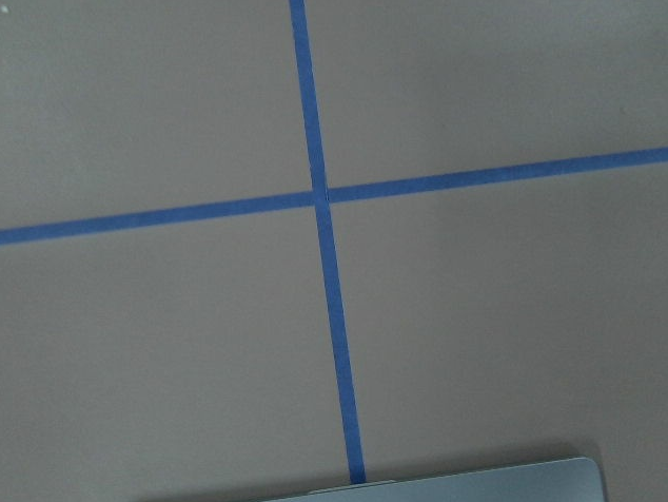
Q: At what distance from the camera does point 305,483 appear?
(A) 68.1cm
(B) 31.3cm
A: B
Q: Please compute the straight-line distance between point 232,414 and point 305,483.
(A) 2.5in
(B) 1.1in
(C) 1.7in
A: A
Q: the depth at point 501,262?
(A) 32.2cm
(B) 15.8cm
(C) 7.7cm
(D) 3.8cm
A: A
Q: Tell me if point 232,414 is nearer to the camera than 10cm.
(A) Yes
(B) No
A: B
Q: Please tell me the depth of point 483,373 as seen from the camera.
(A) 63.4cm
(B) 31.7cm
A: B
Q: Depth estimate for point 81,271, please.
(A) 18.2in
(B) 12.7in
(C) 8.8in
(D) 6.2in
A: B
